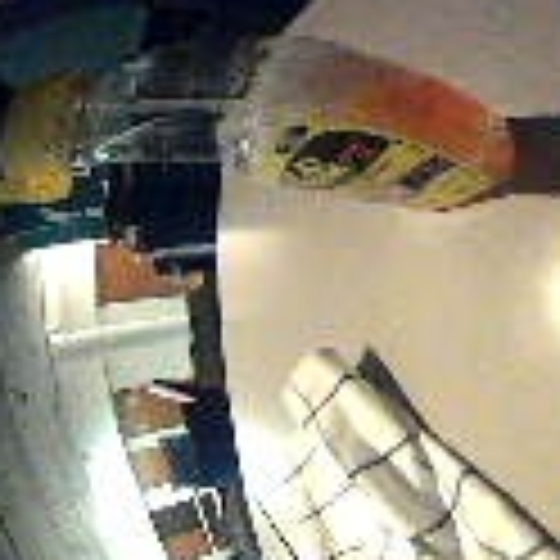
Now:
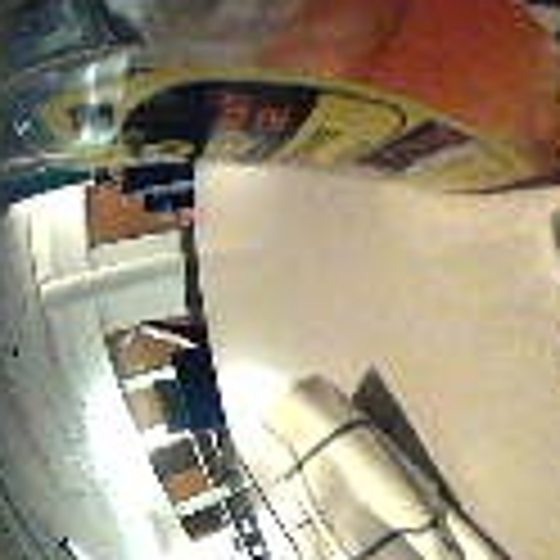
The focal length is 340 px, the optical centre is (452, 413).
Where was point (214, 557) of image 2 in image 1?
out of view
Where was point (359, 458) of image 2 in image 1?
[359, 400]
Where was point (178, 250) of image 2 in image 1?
[185, 312]
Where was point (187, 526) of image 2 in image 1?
out of view
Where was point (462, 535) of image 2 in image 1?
[429, 445]
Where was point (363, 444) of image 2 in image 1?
[363, 391]
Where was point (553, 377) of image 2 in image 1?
[468, 312]
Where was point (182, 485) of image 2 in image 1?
[183, 548]
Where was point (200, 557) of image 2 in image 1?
out of view
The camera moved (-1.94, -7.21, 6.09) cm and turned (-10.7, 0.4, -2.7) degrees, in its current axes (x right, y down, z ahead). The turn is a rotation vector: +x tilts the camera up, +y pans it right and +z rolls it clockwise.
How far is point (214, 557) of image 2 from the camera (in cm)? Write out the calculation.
Match in image 1: out of view, so can't triangulate
Estimated depth: about 425.3 cm
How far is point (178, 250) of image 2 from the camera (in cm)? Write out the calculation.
Match in image 1: (185, 312)
Lens distortion: too large to triangulate
Estimated depth: about 353.6 cm
